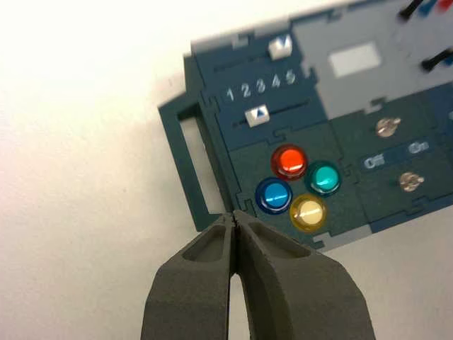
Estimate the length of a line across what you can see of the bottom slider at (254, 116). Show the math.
Physical size: about 1.9 cm
Edges: (246, 119), (268, 112)
Size in pixels = sqrt((268 - 246)^2 + (119 - 112)^2) = 23 px
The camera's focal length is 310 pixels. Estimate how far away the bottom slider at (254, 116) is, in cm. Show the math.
Distance from the camera = focal length * physical size / size in pixels = 310 * 1.9 / 23 = 25.6 cm
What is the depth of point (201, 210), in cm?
26.2
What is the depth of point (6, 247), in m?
0.33
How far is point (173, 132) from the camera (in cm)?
27.1
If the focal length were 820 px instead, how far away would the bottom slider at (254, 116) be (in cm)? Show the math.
Distance from the camera = focal length * physical size / size in pixels = 820 * 1.9 / 23 = 67.7 cm
